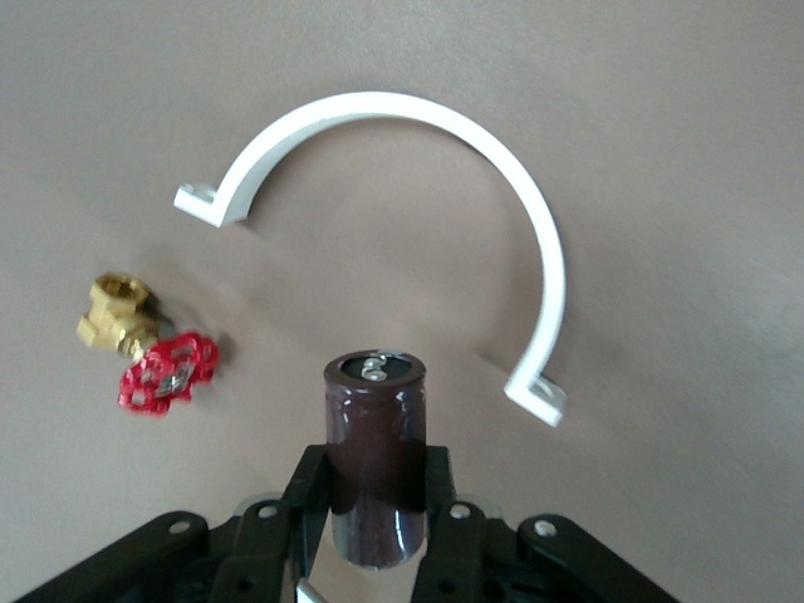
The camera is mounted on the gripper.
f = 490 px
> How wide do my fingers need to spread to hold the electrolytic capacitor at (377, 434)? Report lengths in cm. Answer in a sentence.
My estimate is 3.0 centimeters.
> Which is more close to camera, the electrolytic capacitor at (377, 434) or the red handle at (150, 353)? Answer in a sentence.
The electrolytic capacitor is closer to the camera.
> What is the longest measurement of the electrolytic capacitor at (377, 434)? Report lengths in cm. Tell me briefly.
Roughly 6.6 centimeters.
